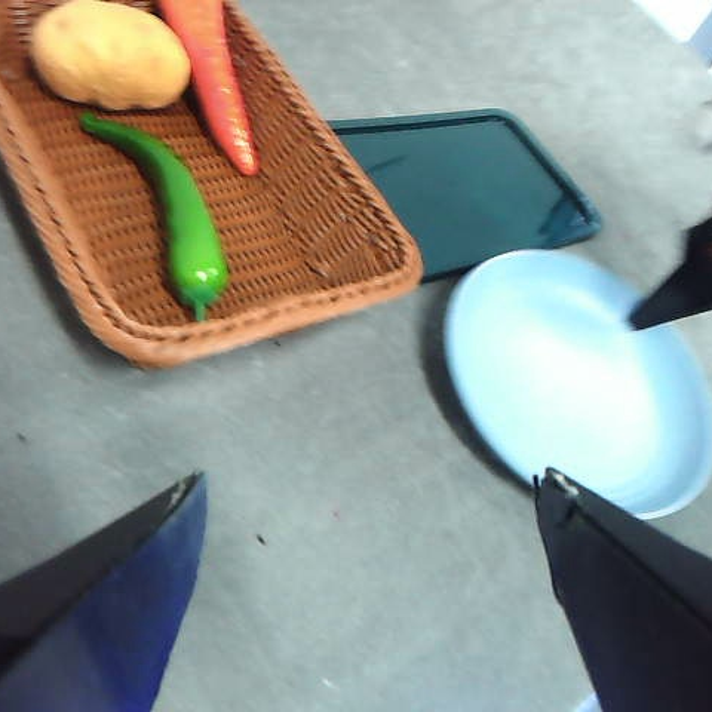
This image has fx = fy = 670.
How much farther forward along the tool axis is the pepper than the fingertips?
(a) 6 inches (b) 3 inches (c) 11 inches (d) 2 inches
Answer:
c
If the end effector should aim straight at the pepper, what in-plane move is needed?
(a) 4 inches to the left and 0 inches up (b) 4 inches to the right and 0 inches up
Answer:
a
